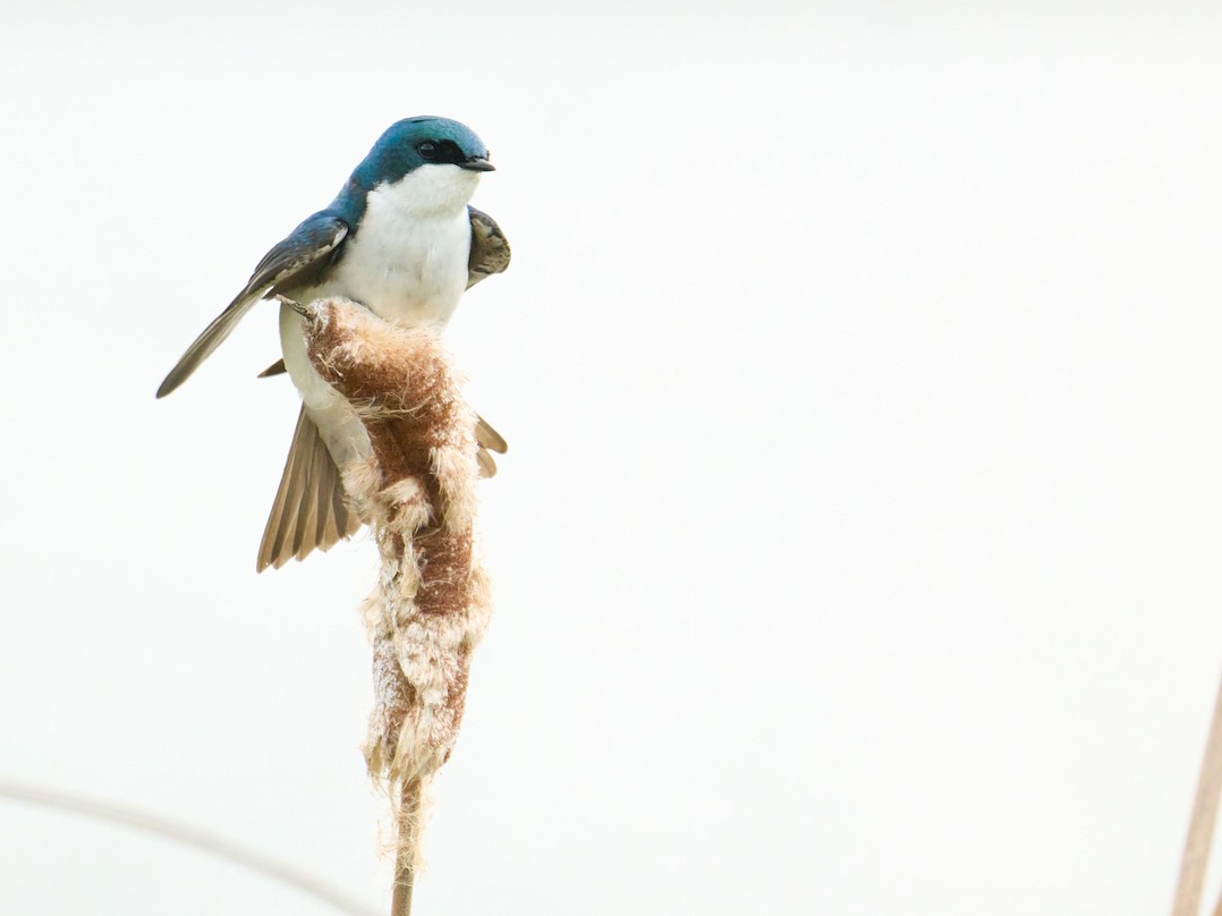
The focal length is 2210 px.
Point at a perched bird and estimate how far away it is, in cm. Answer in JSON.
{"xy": [372, 268], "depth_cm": 66.5}
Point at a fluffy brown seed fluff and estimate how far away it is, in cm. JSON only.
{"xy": [408, 541], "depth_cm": 47.0}
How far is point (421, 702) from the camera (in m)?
0.454
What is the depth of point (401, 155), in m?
0.676
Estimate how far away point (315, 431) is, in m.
0.689
